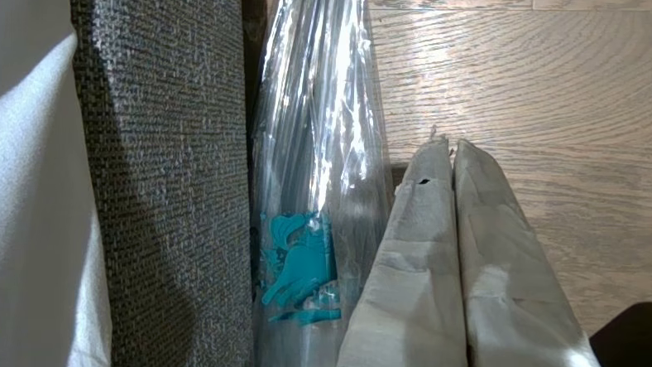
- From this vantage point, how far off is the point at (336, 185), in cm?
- Looks like 48.0 cm.
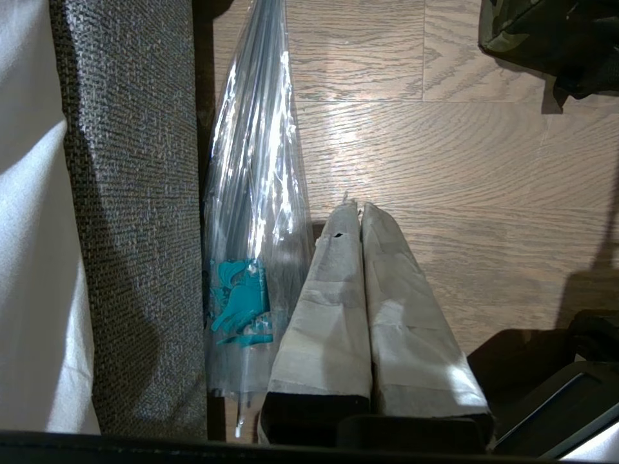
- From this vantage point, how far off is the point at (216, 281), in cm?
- Looks like 47.3 cm.
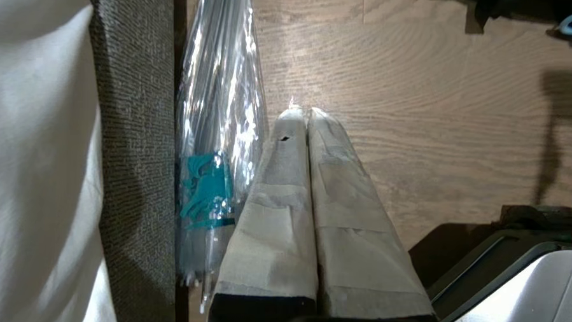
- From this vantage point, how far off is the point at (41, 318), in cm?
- Looks like 21.3 cm.
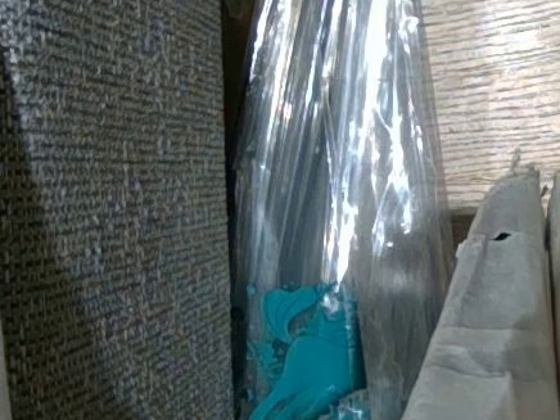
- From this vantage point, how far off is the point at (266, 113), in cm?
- Looks like 49.7 cm.
